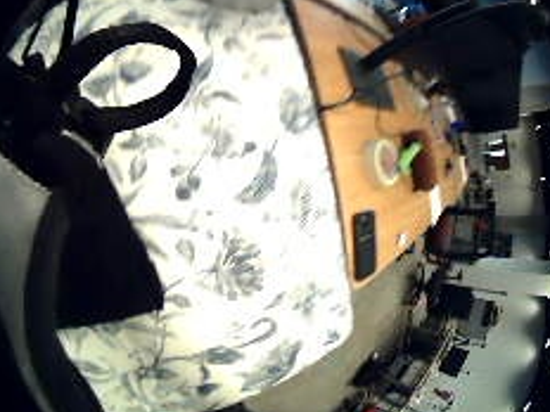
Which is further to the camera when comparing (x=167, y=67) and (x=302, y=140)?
(x=302, y=140)

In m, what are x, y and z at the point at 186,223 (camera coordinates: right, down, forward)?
(-0.091, 0.018, 0.177)

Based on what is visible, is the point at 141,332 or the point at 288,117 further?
the point at 288,117

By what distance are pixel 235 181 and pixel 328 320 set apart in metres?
0.28

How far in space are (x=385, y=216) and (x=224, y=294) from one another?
0.44 metres

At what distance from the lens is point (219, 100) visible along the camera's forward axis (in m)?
0.19

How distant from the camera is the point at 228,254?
0.651ft

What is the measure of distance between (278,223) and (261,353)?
192 millimetres

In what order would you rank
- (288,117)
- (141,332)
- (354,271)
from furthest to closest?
(354,271), (288,117), (141,332)

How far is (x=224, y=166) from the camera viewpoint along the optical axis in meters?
0.20

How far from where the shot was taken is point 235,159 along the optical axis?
0.20 m

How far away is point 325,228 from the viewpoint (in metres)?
0.27

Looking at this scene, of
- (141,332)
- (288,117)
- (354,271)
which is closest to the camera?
(141,332)

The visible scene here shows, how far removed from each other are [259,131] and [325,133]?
0.19m

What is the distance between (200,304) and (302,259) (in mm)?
144

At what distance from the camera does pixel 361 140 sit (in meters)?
0.40

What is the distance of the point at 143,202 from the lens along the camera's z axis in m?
0.15

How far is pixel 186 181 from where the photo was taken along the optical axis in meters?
0.18

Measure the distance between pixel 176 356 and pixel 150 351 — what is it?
0.105 ft

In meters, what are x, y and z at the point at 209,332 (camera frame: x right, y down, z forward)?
(-0.079, 0.150, 0.183)

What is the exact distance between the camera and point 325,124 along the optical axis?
348mm

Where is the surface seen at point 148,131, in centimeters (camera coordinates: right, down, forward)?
(-12.8, -7.5, 15.5)

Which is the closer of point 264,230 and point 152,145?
point 152,145
